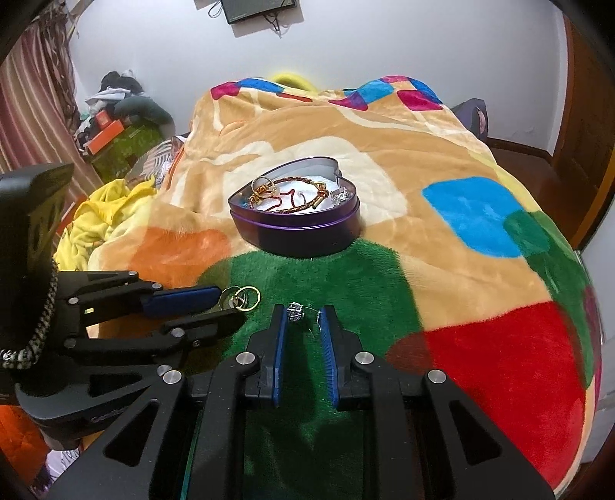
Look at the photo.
Say the depth of the spot at pixel <423, 175>. Use a full sentence.
Along the camera's viewing axis, the spot at pixel <423, 175> is 19.7 cm out.
I want the one farther from the camera, the spot at pixel <240, 181> or the silver earring. Use a full sentence. If something is missing from the image, reply 'null'.
Depth comparison of the spot at pixel <240, 181> and the silver earring: the farther is the spot at pixel <240, 181>.
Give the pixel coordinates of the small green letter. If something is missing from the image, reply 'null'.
null
Where in the image do you see a purple heart-shaped tin, and how far from the camera (in centimetres)? If something is missing from the image, reply 'null'.
<296, 235>, 15.2 cm
